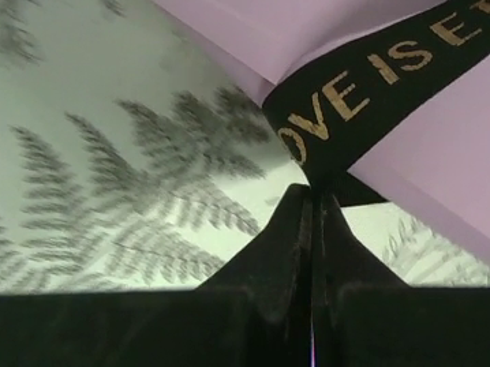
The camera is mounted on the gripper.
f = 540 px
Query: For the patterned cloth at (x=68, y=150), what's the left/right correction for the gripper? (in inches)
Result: left: 2.5 inches
